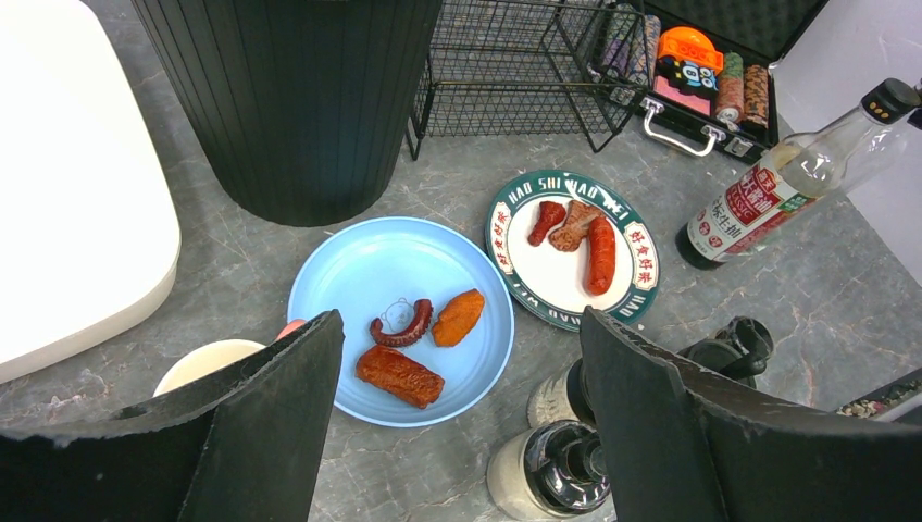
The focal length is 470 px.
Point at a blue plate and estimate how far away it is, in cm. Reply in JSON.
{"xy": [395, 261], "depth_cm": 46.0}
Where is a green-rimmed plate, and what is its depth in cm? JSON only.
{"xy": [543, 271], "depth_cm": 49.8}
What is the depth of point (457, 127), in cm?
57.6
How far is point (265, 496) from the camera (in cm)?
9.0
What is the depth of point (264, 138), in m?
0.346
